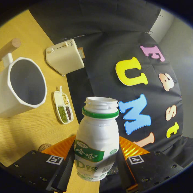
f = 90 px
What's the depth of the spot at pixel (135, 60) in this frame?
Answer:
0.794 meters
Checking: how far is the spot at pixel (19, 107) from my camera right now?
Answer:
0.071 meters
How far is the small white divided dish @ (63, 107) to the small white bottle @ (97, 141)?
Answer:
0.318 meters
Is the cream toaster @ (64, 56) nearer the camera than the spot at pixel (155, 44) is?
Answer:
Yes
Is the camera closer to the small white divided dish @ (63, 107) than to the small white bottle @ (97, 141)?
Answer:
No
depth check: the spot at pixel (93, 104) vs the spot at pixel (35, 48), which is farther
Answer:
The spot at pixel (35, 48)
